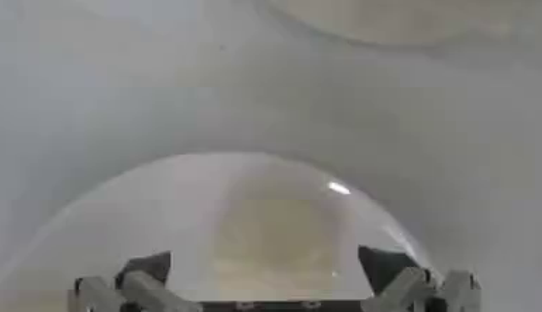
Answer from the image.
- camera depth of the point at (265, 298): 294 millimetres.
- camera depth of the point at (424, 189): 332 millimetres.
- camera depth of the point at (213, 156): 280 millimetres.
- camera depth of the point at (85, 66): 300 millimetres.
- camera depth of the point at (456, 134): 344 millimetres.
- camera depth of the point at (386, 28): 321 millimetres.
